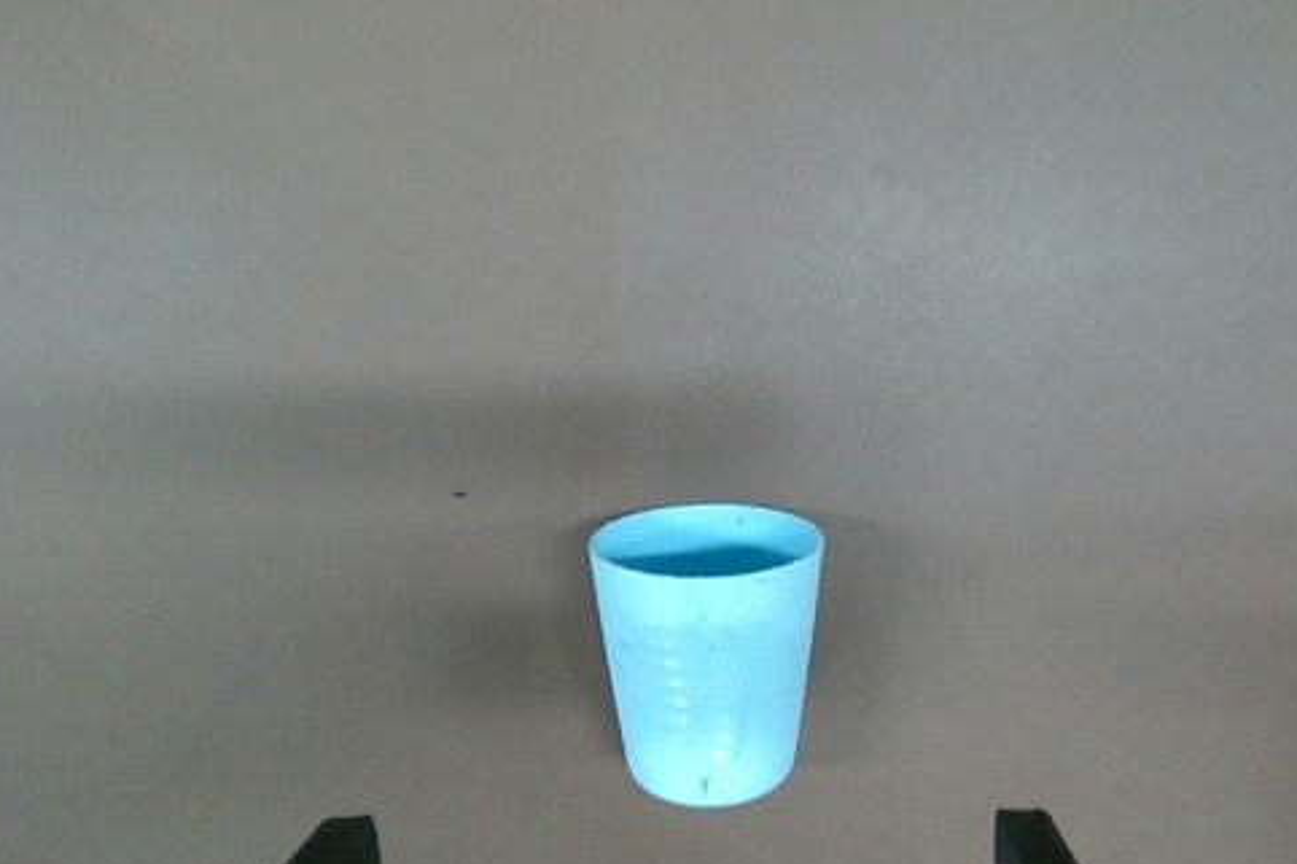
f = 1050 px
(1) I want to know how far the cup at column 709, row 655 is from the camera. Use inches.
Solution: I'd say 11.8 in.
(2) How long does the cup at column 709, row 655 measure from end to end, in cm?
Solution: Looks like 9.8 cm.
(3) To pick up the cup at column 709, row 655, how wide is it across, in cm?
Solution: About 6.2 cm.
